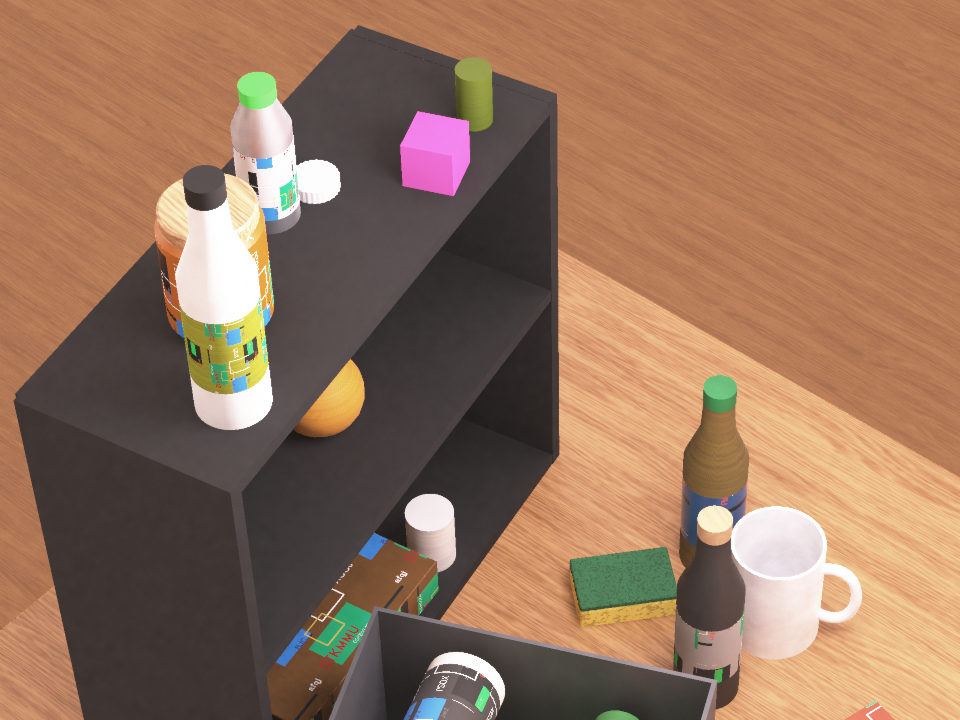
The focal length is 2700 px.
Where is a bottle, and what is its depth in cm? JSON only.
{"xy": [713, 463], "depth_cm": 243.1}
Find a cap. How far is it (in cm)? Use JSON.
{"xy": [317, 181], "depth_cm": 222.9}
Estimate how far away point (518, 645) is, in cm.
228.3
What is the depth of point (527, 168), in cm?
237.7
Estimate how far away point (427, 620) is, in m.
2.297
